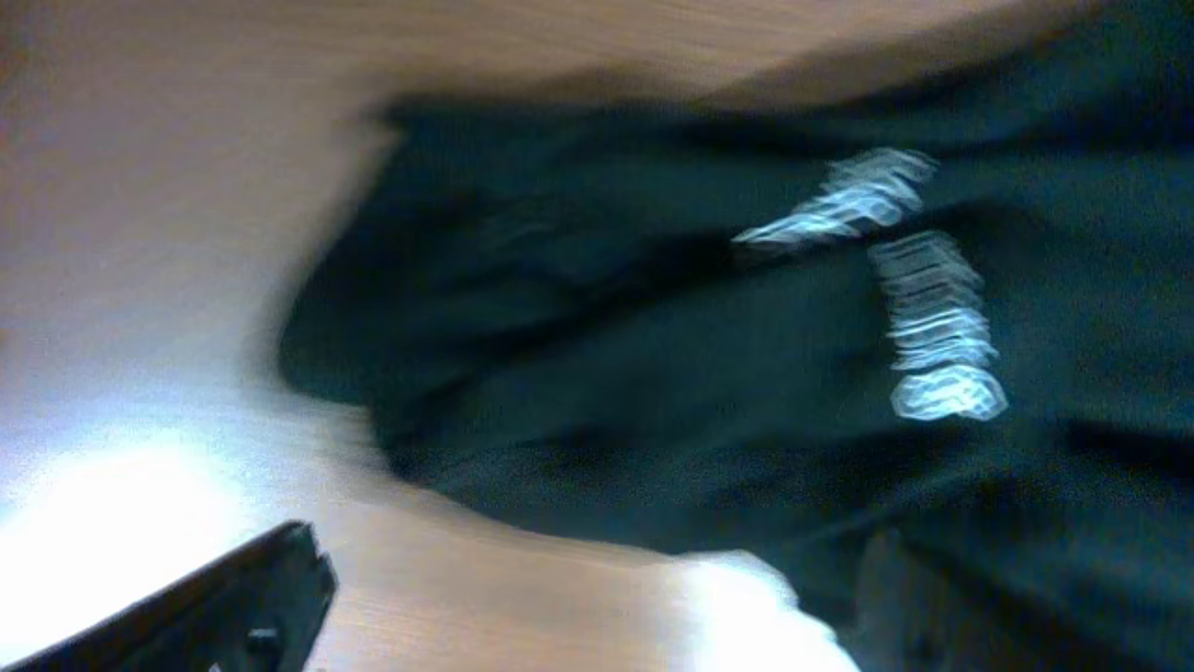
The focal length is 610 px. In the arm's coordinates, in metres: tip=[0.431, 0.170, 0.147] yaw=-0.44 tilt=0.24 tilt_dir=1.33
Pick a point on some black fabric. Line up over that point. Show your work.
Black fabric: pixel (620, 383)
Spot straight below the gripper: (609, 366)
Error right in the picture ~ 0.004 m
Error up in the picture ~ -0.006 m
Picture right, in the arm's axes = (cos(yaw), sin(yaw)) = (cos(-0.44), sin(-0.44)) = (0.905, -0.426)
Picture up, in the arm's axes = (-sin(yaw), cos(yaw)) = (0.426, 0.905)
Move = error right * picture right + error up * picture up = 0.004 * (0.905, -0.426) + (-0.006) * (0.426, 0.905) = (0.001, -0.007) m
Goal = tip + move = (0.431, 0.170) + (0.001, -0.007) = (0.432, 0.163) m
Length of the move = sqrt(0.001**2 + (-0.007)**2) = 0.007 m
Lined up before moving (within 0.02 m)? 0.007 < 0.02, so yes
